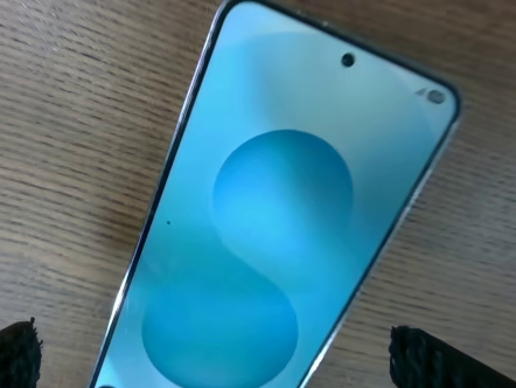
By how much should the gripper move forward to bring its tips level with the phone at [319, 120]?
(a) 1.5 cm
(b) 3.2 cm
b
What's the horizontal offset of the phone from the tool tip in this view?
(a) right by 2.7 cm
(b) left by 2.7 cm
a
I'm the arm. In my wrist camera, how far is the phone above or below where I'm pointing?
(a) up by 4.9 cm
(b) down by 4.9 cm
a
